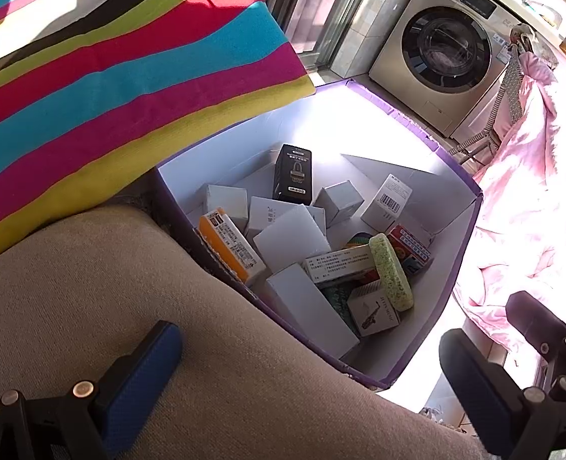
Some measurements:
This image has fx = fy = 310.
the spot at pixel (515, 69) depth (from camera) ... 66.7 centimeters.
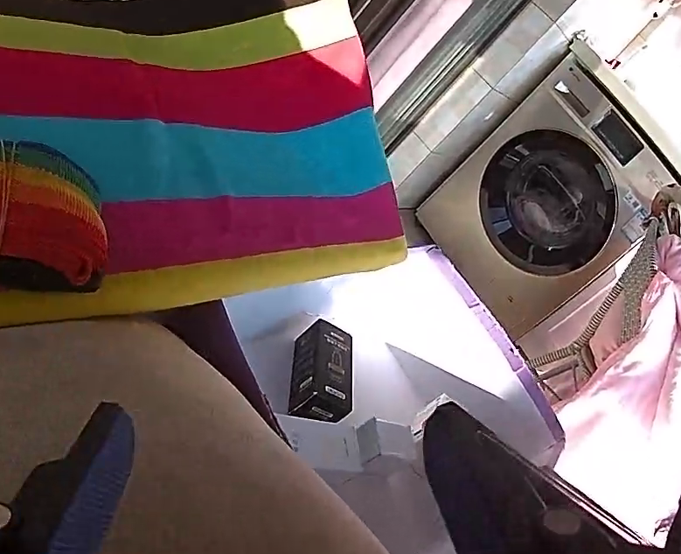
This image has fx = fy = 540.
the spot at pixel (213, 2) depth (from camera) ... 39.8 centimeters.
